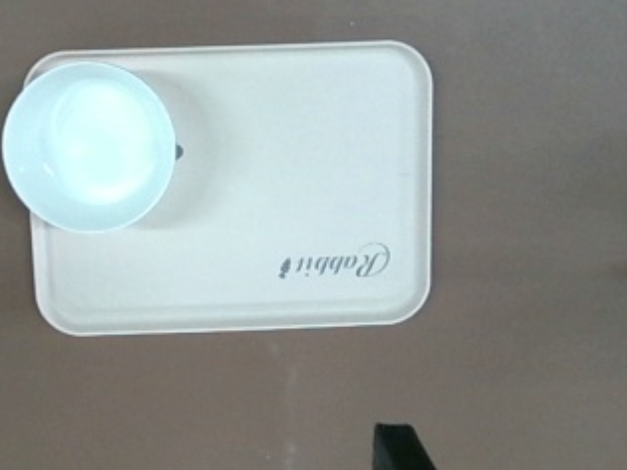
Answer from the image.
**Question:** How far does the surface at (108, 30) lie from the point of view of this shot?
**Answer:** 0.545 meters

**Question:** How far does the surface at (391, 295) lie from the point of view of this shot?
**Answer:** 0.630 meters

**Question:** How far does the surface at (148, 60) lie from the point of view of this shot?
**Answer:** 0.554 meters

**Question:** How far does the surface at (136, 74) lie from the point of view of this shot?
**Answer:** 0.555 meters

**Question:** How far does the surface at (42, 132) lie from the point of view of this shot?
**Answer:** 0.536 meters

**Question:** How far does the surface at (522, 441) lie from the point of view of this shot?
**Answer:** 0.682 meters

